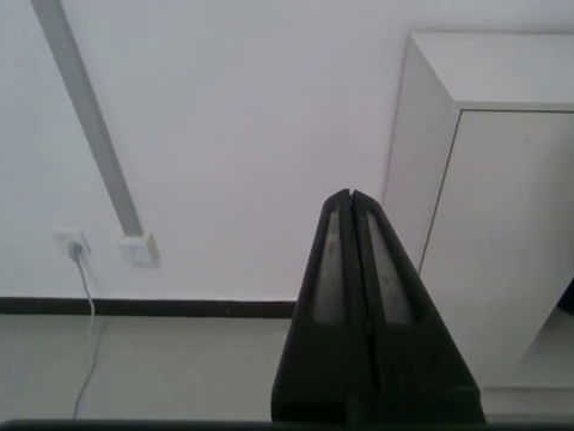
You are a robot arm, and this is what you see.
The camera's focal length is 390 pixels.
[INFO] depth of the cabinet at (512, 72) (centimeters): 47
[INFO] depth of the spot at (553, 213) (centimeters): 50
[INFO] depth of the spot at (498, 162) (centimeters): 45
[INFO] depth of the spot at (38, 376) (centimeters): 104
[INFO] depth of the spot at (245, 23) (centimeters): 65
[INFO] depth of the spot at (46, 156) (centimeters): 83
